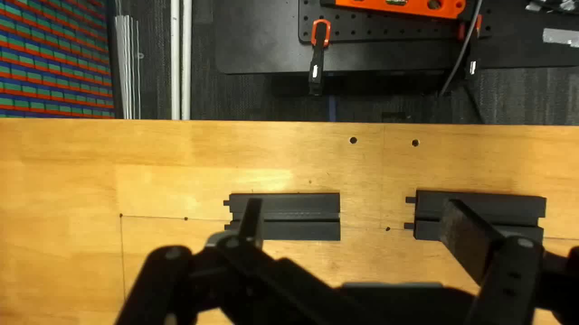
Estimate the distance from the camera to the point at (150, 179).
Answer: 496 mm.
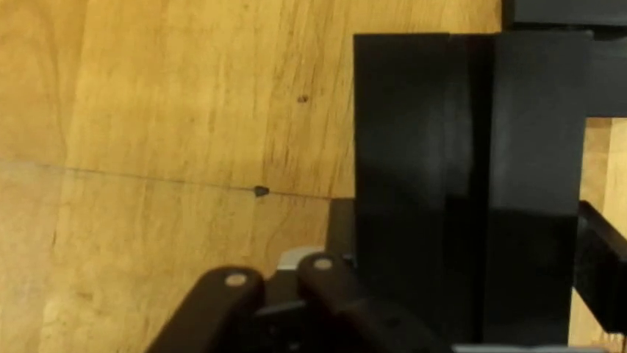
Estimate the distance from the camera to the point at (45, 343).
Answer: 227 mm.
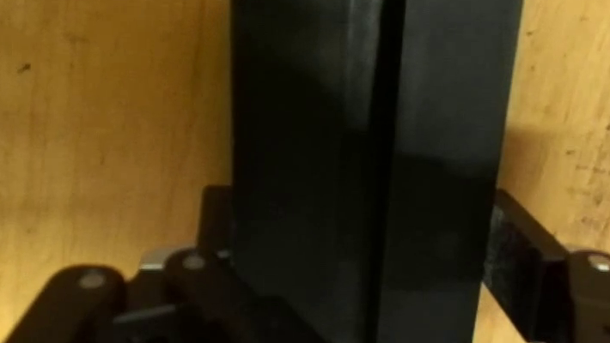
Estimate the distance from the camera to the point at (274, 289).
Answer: 151 mm.
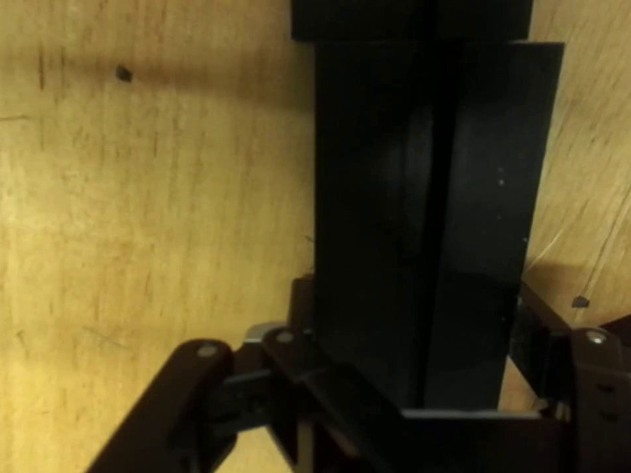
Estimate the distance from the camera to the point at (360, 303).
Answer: 147 mm.
